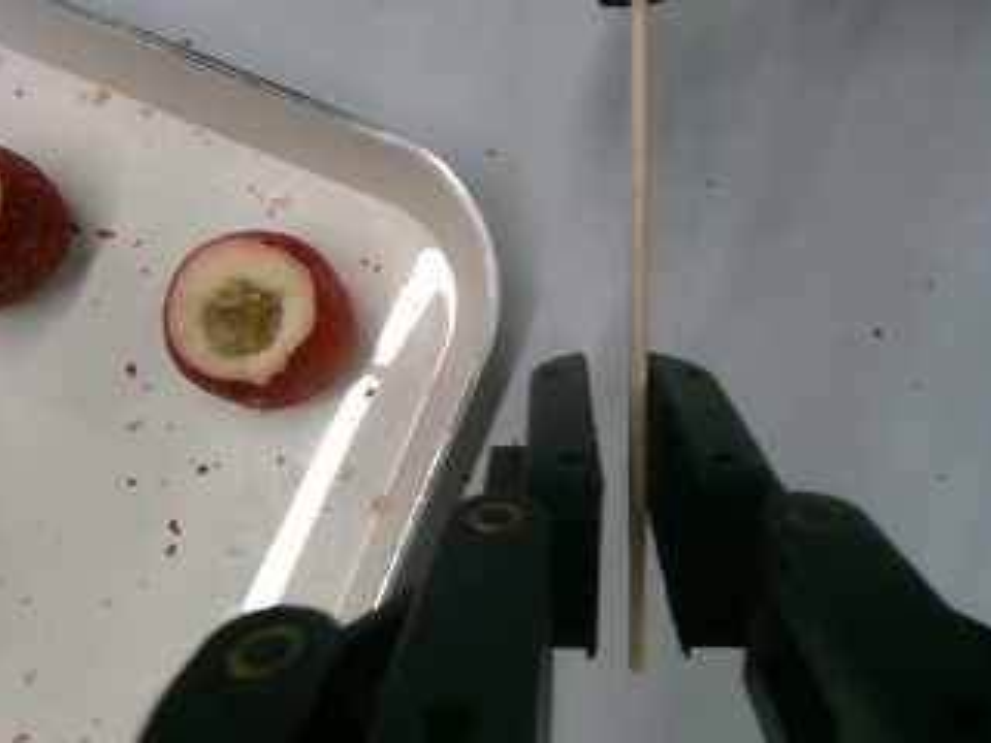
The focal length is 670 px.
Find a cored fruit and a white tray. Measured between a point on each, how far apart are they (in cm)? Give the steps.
Cored fruit: at (258, 326), depth: about 11.3 cm
White tray: at (150, 509), depth: about 12.7 cm
Gap across the image: about 4.3 cm
Depth gap = 12.7 - 11.3 = 1.4 cm
Straight-line distance = sqrt(gap across the image^2 + depth gap^2) = sqrt(4.3^2 + 1.4^2) = 4.5 cm
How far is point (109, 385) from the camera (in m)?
0.128
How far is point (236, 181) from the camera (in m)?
0.132
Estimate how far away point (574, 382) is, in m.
0.094
